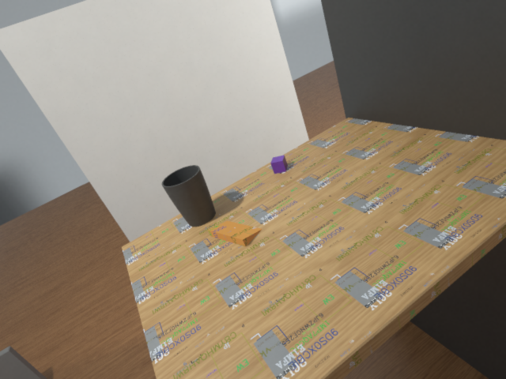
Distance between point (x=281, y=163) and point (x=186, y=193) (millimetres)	269
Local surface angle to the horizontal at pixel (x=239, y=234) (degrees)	17
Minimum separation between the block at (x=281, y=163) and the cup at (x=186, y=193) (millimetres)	184
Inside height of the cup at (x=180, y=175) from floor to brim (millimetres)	120
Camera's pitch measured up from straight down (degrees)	63
